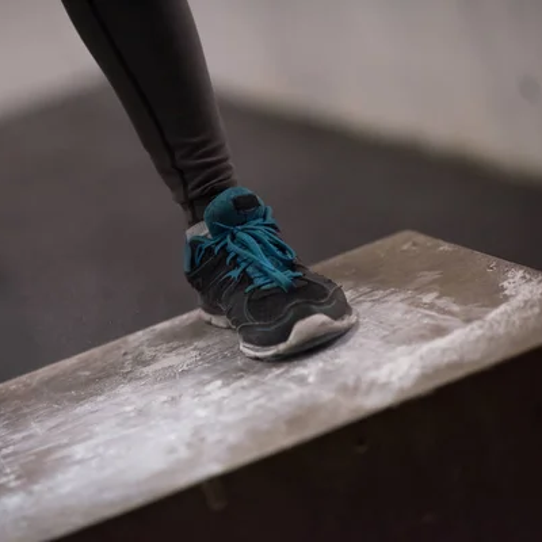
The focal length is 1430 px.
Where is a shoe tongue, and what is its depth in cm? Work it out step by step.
Position in the image: (233, 209)
Opposite edges: (205, 220), (259, 199)
Size in the image = √((259 - 205)² + (220 - 199)²) = 58 px
Actual size ≈ 5.4 cm
Depth = focal length · actual size / size in the image = 1430 · 5.4 / 58 = 133.1 cm
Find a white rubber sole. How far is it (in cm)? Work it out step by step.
Position in the image: (297, 336)
Opposite edges: (203, 320), (355, 324)
Size in the image = √((355 - 203)² + (324 - 320)²) = 152 px
Actual size ≈ 13.0 cm
Depth = focal length · actual size / size in the image = 1430 · 13.0 / 152 = 122.3 cm
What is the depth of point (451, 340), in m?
1.188
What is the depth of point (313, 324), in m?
1.219
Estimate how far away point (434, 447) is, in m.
1.135
